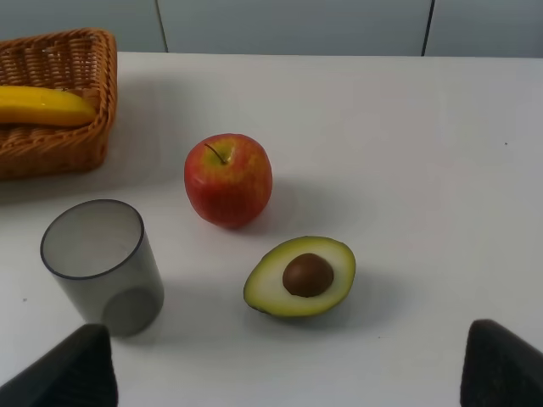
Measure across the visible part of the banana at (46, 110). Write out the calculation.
Actual size: about 3.8 cm
Edge pixels: (46, 125), (48, 89)
Size in pixels = sqrt((48 - 46)^2 + (125 - 89)^2) = 36 px
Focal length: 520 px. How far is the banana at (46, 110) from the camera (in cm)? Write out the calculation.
Depth = focal length * actual size / size in pixels = 520 * 3.8 / 36 = 54.9 cm
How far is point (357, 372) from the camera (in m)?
0.393
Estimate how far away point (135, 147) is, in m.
0.573
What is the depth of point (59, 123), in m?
0.567
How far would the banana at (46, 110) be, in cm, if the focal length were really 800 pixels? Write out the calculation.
Depth = focal length * actual size / size in pixels = 800 * 3.8 / 36 = 84.4 cm
